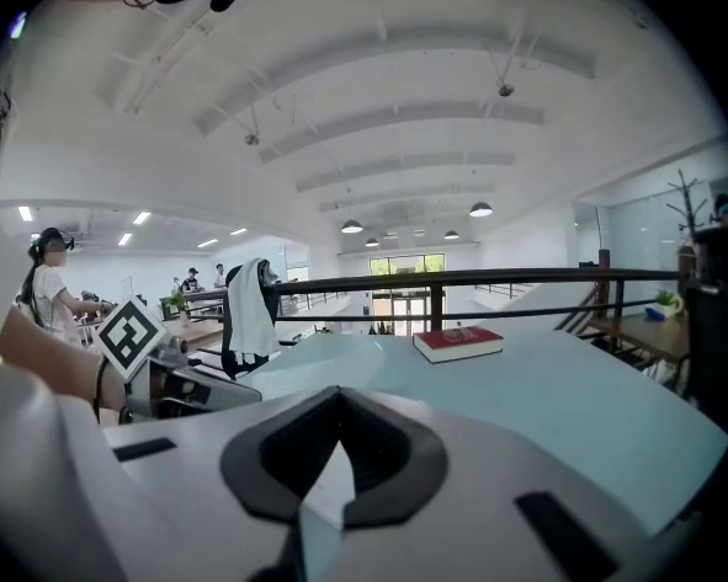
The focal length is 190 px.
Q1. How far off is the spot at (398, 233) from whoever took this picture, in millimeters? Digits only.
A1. 6279

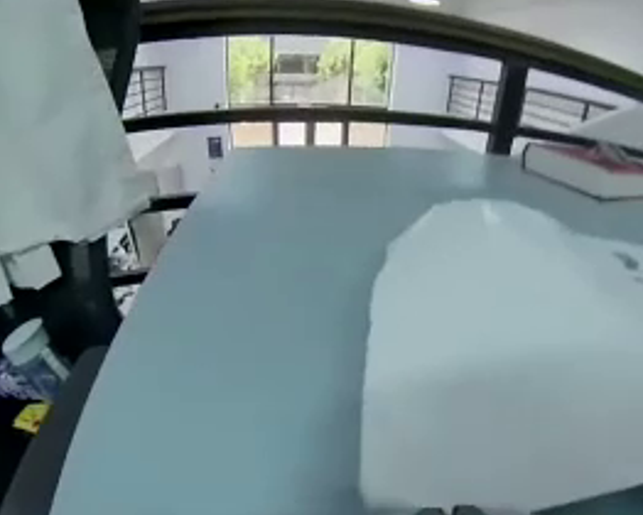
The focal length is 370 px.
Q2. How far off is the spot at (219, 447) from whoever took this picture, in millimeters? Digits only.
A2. 147

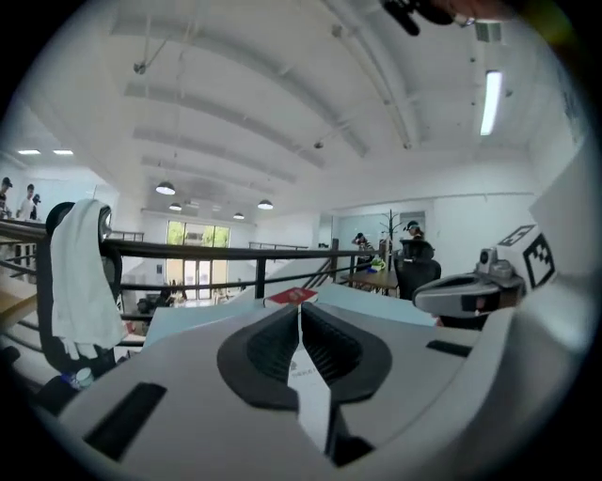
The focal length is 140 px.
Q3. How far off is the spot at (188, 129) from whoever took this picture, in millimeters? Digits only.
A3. 2408

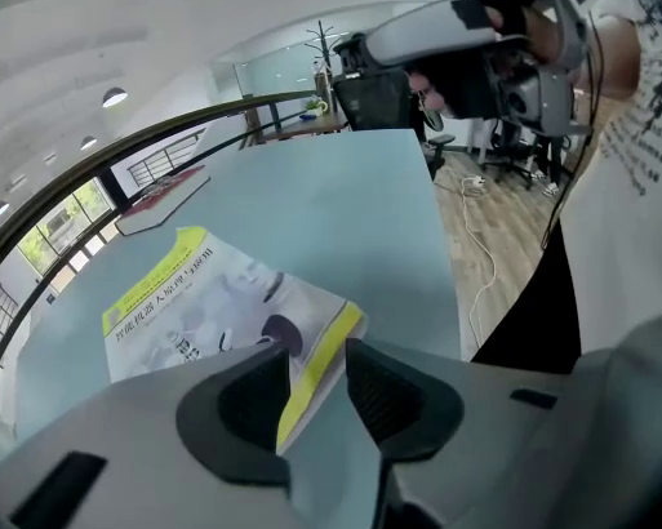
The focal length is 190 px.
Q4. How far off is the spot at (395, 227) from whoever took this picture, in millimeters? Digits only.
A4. 226

